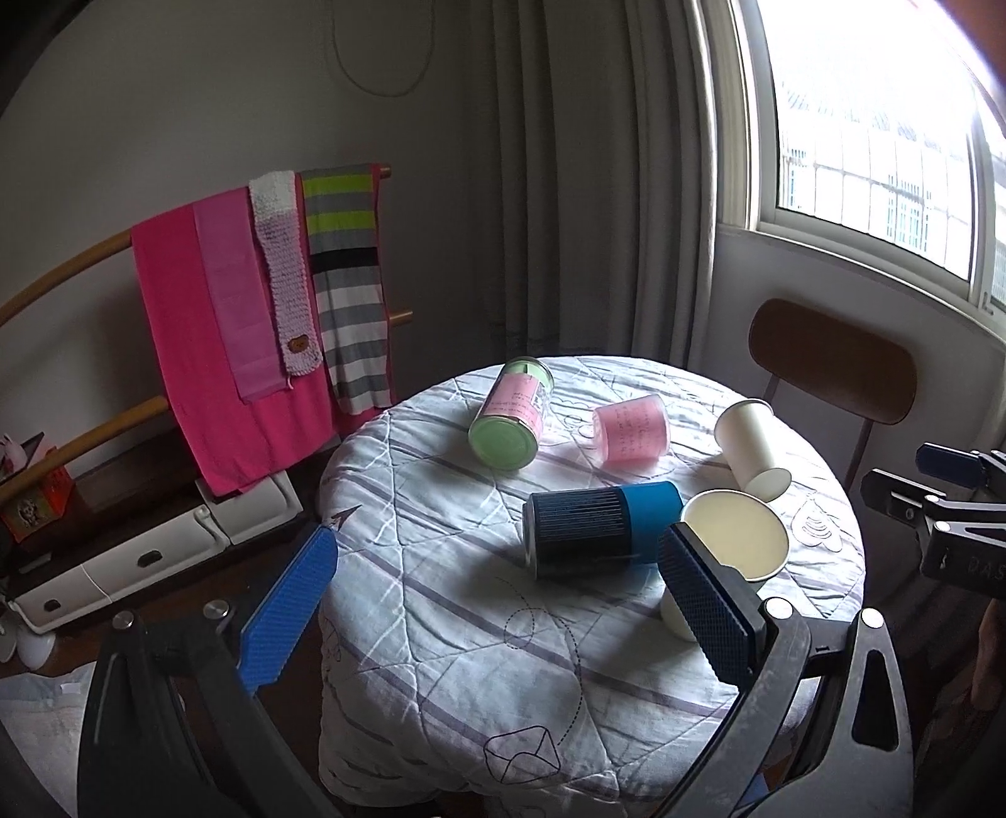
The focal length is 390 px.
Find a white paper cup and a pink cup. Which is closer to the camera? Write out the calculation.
White paper cup: pixel (736, 542), depth ≈ 19.1 cm
Pink cup: pixel (632, 434), depth ≈ 34.7 cm
Depths: 19.1 < 34.7
Answer: white paper cup
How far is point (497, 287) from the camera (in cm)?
138.2
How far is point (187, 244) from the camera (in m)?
0.656
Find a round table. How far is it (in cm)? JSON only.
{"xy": [478, 680], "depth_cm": 19.5}
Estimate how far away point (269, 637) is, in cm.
6.6
